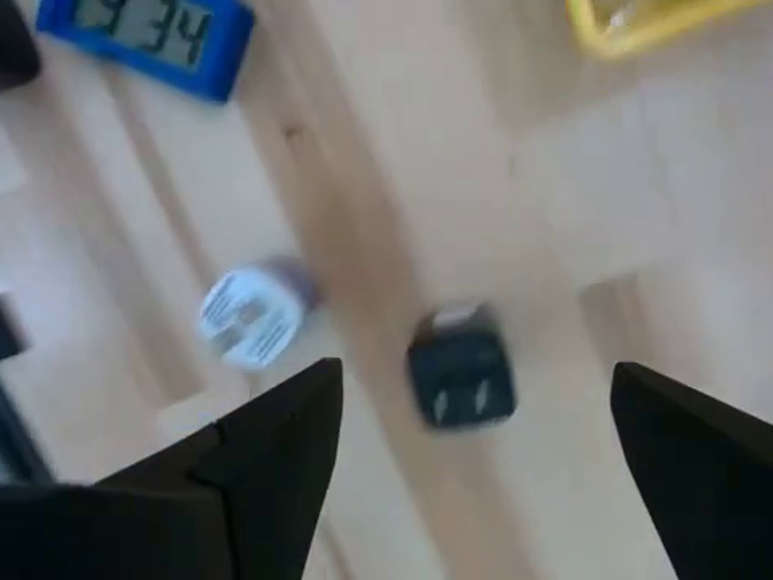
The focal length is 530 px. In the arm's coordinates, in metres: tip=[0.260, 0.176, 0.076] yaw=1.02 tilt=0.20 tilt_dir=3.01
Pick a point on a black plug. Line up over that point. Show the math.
Black plug: at (462, 369)
Spot straight below the gripper: (480, 312)
Gap right in the image: about -0.006 m
Gap up in the image: about -0.014 m
Image right, in the arm's axes = (cos(yaw), sin(yaw)) = (cos(1.02), sin(1.02)) = (0.523, 0.852)
Image up, in the arm's axes = (-sin(yaw), cos(yaw)) = (-0.852, 0.523)
Move = gap right * image right + gap up * image up = -0.006 * (0.523, 0.852) + (-0.014) * (-0.852, 0.523) = (0.009, -0.012) m
New position = tip + move = (0.260, 0.176) + (0.009, -0.012) = (0.269, 0.164) m
Distance to move = sqrt(0.009^2 + (-0.012)^2) = 0.015 m
Lined up before moving (within 0.02 m)? 0.015 < 0.02, so yes
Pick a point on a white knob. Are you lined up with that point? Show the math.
White knob: at (252, 314)
Spot straight below the gripper: (480, 312)
Gap right in the image: about -0.072 m
Gap up in the image: about 0.001 m
Image right, in the arm's axes = (cos(yaw), sin(yaw)) = (cos(1.02), sin(1.02)) = (0.523, 0.852)
Image up, in the arm's axes = (-sin(yaw), cos(yaw)) = (-0.852, 0.523)
Move = gap right * image right + gap up * image up = -0.072 * (0.523, 0.852) + 0.001 * (-0.852, 0.523) = (-0.039, -0.061) m
New position = tip + move = (0.260, 0.176) + (-0.039, -0.061) = (0.221, 0.115) m
Distance to move = sqrt((-0.039)^2 + (-0.061)^2) = 0.072 m
Lined up (within 0.02 m)? 0.072 >= 0.02, so no
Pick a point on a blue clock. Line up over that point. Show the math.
Blue clock: at (152, 37)
Spot straight below the gripper: (480, 312)
Gap right in the image: about -0.111 m
Gap up in the image: about 0.091 m
Image right, in the arm's axes = (cos(yaw), sin(yaw)) = (cos(1.02), sin(1.02)) = (0.523, 0.852)
Image up, in the arm's axes = (-sin(yaw), cos(yaw)) = (-0.852, 0.523)
Move = gap right * image right + gap up * image up = -0.111 * (0.523, 0.852) + 0.091 * (-0.852, 0.523) = (-0.136, -0.047) m
New position = tip + move = (0.260, 0.176) + (-0.136, -0.047) = (0.124, 0.129) m
Distance to move = sqrt((-0.136)^2 + (-0.047)^2) = 0.144 m
Lined up before moving (within 0.02 m)? 0.144 >= 0.02, so no
